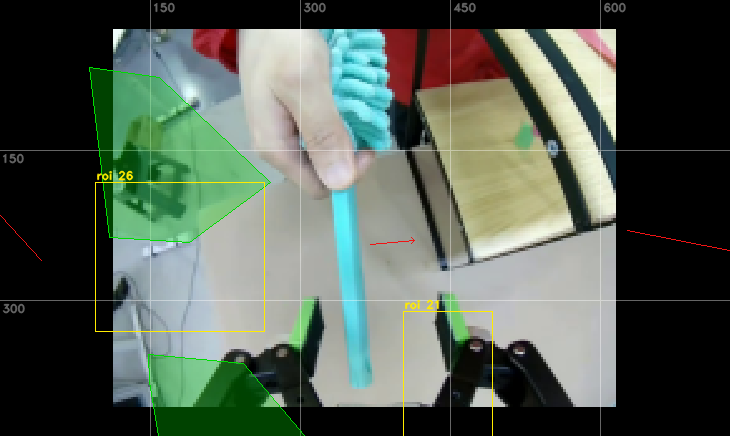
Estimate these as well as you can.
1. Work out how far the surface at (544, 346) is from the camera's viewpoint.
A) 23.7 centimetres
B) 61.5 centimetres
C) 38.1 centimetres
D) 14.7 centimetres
C
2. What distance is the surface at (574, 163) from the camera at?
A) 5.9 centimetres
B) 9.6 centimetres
B
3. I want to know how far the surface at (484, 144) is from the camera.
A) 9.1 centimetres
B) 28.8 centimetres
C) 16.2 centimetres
B
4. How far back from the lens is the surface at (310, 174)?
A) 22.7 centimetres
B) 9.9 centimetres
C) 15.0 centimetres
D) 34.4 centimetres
C
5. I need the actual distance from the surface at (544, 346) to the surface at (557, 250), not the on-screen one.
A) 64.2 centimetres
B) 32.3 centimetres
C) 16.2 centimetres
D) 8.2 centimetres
C
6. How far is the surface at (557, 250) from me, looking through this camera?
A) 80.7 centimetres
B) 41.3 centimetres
B
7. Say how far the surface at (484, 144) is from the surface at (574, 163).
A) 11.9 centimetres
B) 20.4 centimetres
B
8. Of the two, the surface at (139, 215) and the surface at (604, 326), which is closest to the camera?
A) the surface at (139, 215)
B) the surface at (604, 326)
B
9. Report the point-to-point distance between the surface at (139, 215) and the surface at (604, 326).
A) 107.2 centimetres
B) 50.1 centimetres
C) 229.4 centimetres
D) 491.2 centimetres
C
